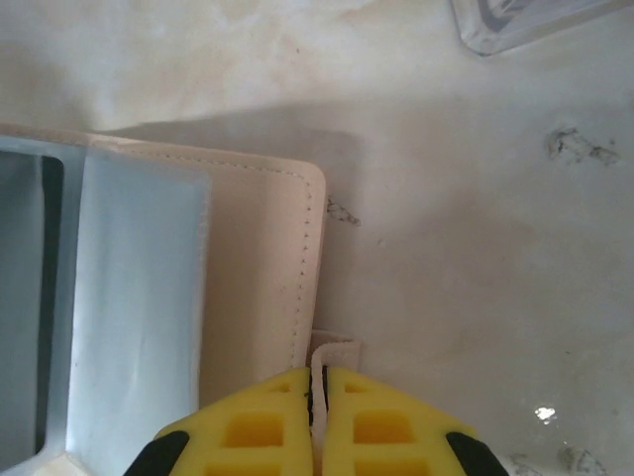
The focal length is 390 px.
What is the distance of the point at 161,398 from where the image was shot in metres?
0.101

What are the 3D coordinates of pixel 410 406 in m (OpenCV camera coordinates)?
(0.017, 0.030, 0.072)

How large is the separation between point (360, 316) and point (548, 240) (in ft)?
0.150

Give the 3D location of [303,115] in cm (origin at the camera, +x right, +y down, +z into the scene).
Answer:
(-0.3, -3.1, 9.4)

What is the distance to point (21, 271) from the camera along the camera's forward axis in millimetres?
102

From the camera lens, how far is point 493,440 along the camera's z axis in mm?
93

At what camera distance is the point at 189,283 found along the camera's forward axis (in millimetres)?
95

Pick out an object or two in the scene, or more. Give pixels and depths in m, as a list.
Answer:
- card holder (260, 258): 0.099 m
- thin pale strip (336, 349): 0.098 m

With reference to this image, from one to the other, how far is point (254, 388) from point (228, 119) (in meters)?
0.065

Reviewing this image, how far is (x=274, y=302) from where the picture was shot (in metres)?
0.099

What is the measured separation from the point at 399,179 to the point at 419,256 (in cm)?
1.8

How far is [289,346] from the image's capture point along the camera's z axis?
99 millimetres

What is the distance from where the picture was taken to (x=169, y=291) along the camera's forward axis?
0.316ft

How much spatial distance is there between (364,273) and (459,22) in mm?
59

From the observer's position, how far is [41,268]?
10.5 cm

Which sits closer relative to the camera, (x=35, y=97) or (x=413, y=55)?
(x=413, y=55)

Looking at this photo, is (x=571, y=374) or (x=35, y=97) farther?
(x=35, y=97)
